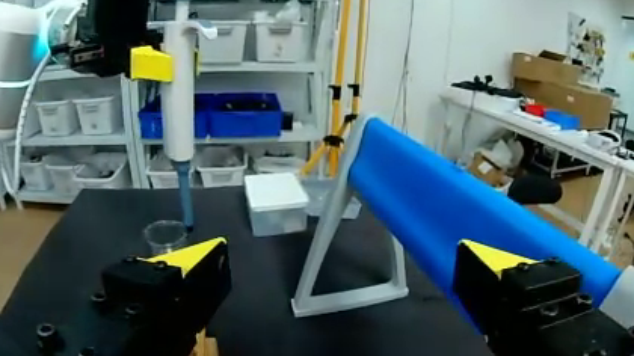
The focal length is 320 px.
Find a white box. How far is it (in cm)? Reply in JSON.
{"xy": [275, 195], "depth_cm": 56.1}
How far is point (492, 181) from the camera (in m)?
2.08
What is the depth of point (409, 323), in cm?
36.2
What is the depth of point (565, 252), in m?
0.11
